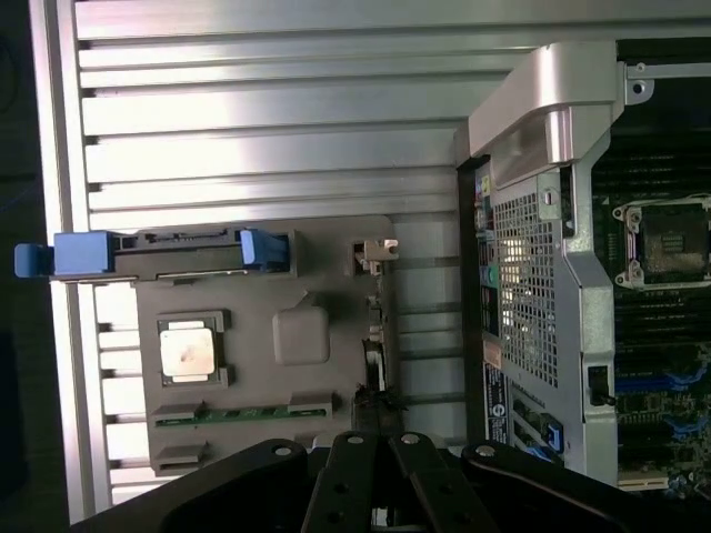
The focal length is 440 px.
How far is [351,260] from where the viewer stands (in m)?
0.333

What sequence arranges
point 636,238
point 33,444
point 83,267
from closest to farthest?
point 83,267
point 636,238
point 33,444

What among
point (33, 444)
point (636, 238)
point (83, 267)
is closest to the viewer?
point (83, 267)

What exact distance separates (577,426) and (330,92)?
0.309m

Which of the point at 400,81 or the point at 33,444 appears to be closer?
the point at 400,81

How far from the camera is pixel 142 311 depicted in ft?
1.198

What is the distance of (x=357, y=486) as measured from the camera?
0.084 meters

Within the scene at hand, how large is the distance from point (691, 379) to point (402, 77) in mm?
348

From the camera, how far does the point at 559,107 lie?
0.213 meters

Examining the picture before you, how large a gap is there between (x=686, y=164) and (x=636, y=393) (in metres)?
0.197

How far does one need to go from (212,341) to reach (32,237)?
3.739 feet

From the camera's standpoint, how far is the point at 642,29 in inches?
14.73

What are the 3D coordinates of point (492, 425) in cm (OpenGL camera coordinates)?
(11.7, -13.1, -36.9)

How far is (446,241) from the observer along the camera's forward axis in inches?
14.92

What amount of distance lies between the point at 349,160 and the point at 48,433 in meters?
1.312

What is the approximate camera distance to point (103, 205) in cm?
37.3

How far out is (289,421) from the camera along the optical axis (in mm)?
367

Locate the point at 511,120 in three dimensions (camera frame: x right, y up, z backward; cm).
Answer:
(8.9, 8.6, -24.6)

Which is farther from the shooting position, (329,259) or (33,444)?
(33,444)

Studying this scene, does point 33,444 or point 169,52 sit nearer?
point 169,52

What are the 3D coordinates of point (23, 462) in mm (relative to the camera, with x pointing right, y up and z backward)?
(-926, -535, -1212)

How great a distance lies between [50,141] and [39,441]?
1198 millimetres

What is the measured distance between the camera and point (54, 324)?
37.3 cm
